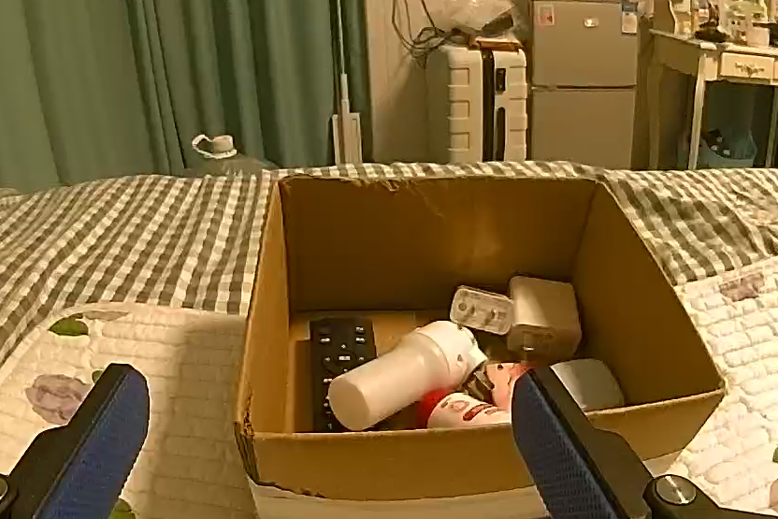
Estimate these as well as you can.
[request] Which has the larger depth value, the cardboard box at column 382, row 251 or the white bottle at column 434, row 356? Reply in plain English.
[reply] Out of the cardboard box at column 382, row 251 and the white bottle at column 434, row 356, the one further from the camera is the cardboard box.
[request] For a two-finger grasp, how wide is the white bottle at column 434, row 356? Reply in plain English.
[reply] The white bottle at column 434, row 356 is roughly 3.2 cm across.
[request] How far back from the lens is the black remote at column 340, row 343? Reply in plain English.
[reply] The black remote at column 340, row 343 sits 36.2 cm from the camera.
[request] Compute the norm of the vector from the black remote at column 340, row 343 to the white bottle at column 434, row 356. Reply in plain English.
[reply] A straight line from the black remote at column 340, row 343 to the white bottle at column 434, row 356 would be 6.8 cm long.
